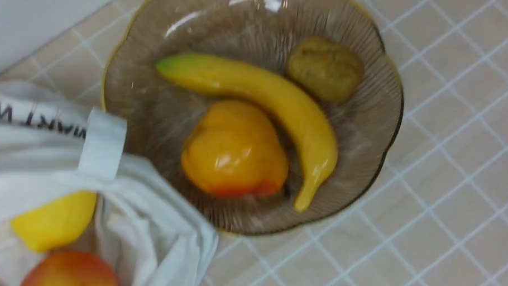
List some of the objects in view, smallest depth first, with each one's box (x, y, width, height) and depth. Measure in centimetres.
- orange peach: [181, 100, 108, 98], 37.3 cm
- yellow lemon: [10, 191, 87, 61], 37.8 cm
- yellow banana: [156, 53, 182, 159], 41.6 cm
- brown glass bowl: [103, 0, 301, 235], 44.9 cm

